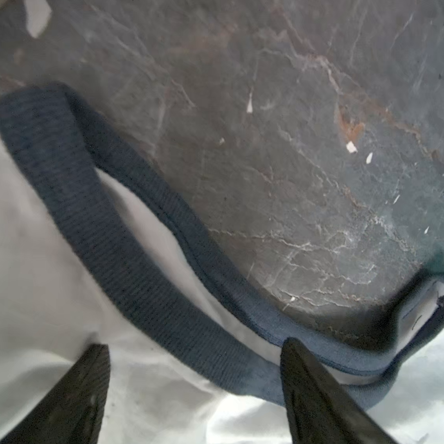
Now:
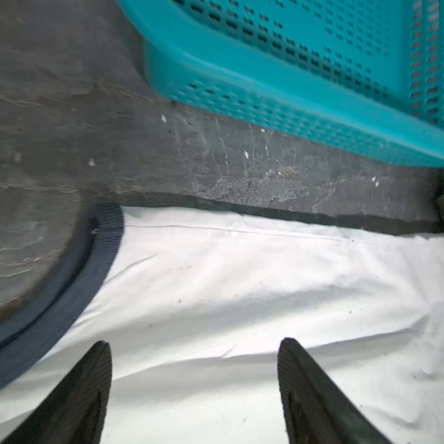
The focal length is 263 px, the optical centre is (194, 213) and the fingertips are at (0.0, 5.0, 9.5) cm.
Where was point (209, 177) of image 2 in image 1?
out of view
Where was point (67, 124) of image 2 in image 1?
[434, 186]
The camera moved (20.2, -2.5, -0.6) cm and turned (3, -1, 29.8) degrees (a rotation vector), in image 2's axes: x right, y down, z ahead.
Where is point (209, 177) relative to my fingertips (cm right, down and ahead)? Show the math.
Same point in image 1: out of view, so can't triangulate
Depth: about 20.2 cm
Right of the camera: about 1.2 cm
Down from the camera: about -2.6 cm
Offset = (right, down, depth) - fingertips = (1.2, -2.6, 20.2) - (0.0, 5.0, 9.5) = (1.2, -7.6, 10.7) cm
Would closing now pinch that exact spot? no
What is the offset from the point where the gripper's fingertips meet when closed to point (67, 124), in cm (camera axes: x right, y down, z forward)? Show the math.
Same point in image 1: (434, 186)
Lens distortion: small
With the camera's turn undone = (434, 186) rotated by (-3, 1, -29.8) degrees = (397, 82)
Parallax in x = 397 - 67 = 330 px
Pixels from centre = 397 - 194 = 203 px
Depth = (focal length * move right - pixels from centre * move ahead) / parallax = (263 * 20.2 - 203 * (-0.6)) / 330 = (5312.6 - (-121.8)) / 330 = 5434.4 / 330 = 16.5 cm
Right of the camera: about -8.0 cm
Down from the camera: about -5.2 cm
Offset = (right, down, depth) - fingertips = (-8.0, -5.2, 16.5) - (0.0, 5.0, 9.5) = (-8.0, -10.2, 7.0) cm
Would closing now pinch that exact spot? no
